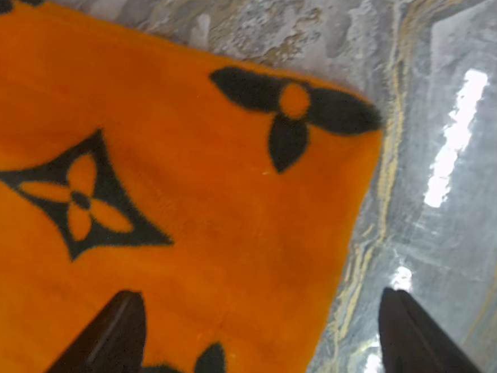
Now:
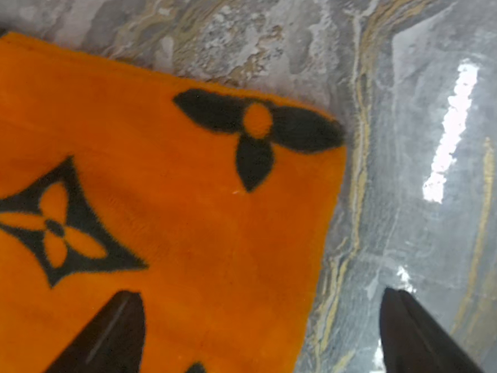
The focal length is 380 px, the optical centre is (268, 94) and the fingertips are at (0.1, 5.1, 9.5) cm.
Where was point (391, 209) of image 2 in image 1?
[420, 198]
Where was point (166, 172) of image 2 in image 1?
[196, 149]
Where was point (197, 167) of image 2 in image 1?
[228, 146]
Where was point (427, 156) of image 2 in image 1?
[460, 147]
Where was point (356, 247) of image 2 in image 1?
[382, 234]
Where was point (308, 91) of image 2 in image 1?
[344, 76]
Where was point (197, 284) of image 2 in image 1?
[221, 264]
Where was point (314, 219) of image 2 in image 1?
[344, 204]
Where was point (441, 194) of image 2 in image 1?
[472, 185]
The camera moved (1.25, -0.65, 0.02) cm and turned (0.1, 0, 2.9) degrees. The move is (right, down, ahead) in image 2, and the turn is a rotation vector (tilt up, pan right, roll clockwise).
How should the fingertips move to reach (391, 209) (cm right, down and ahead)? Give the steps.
In image 1: (420, 198)
Lens distortion: small
Corrected for the turn = (420, 198) rotated by (-0.1, 0, -2.9) degrees = (425, 191)
Shift in x = 425 - 391 = 34 px
Pixels from centre = 425 - 268 = 157 px
Depth = (focal length * move right - pixels from centre * move ahead) / shift = (380 * 1.25 - 157 * 0.02) / 34 = (475 - 3.14) / 34 = 471.86 / 34 = 13.9 cm
Right of the camera ~ 4.5 cm
Down from the camera ~ 3.9 cm
From the fingertips = (right, down, depth) - fingertips = (4.5, 3.9, 13.9) - (0.1, 5.1, 9.5) = (4.4, -1.2, 4.4) cm
Between the fingers? no
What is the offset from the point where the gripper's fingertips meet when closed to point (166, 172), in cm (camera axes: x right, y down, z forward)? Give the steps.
In image 1: (196, 149)
Lens distortion: small
Corrected for the turn = (196, 149) rotated by (-0.1, 0, -2.9) degrees = (199, 153)
Shift in x = 199 - 166 = 33 px
Pixels from centre = 199 - 268 = -69 px
Depth = (focal length * move right - pixels from centre * move ahead) / shift = (380 * 1.25 - (-69) * 0.02) / 33 = (475 - (-1.38)) / 33 = 476.38 / 33 = 14.4 cm
Right of the camera ~ -3.9 cm
Down from the camera ~ 2.8 cm
From the fingertips = (right, down, depth) - fingertips = (-3.9, 2.8, 14.4) - (0.1, 5.1, 9.5) = (-4.0, -2.3, 4.9) cm
Between the fingers? no
